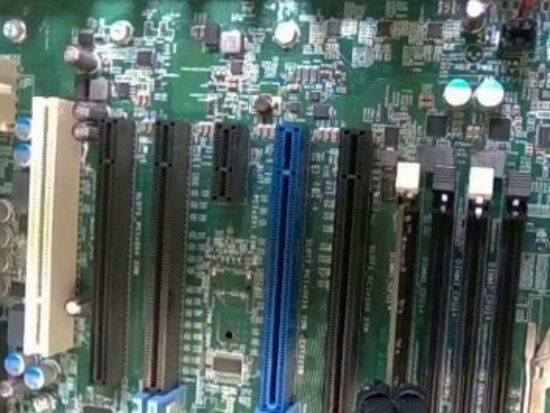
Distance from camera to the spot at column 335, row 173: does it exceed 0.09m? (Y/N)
Y
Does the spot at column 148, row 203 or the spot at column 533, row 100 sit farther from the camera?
spot at column 148, row 203
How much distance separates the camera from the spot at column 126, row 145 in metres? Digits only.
0.210
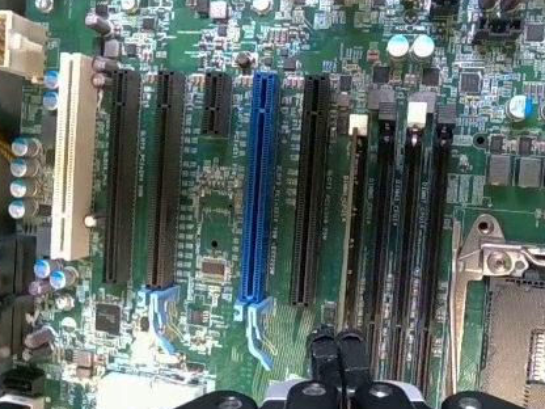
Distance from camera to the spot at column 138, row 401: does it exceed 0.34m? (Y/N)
N
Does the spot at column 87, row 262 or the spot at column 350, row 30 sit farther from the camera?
spot at column 87, row 262
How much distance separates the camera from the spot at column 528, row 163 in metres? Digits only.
0.181
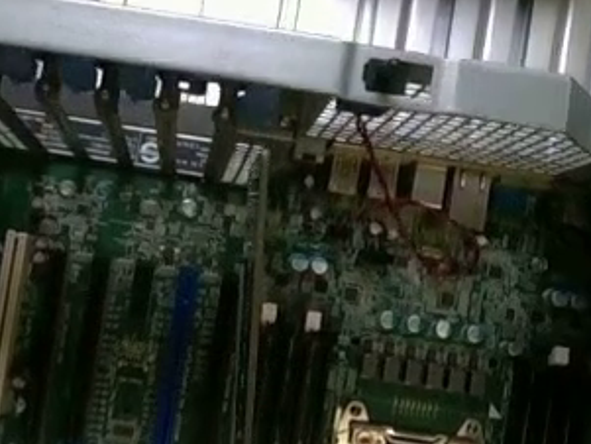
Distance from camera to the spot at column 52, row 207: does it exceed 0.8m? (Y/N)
N
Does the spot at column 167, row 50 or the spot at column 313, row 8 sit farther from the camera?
spot at column 313, row 8
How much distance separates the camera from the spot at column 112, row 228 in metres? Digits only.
0.361
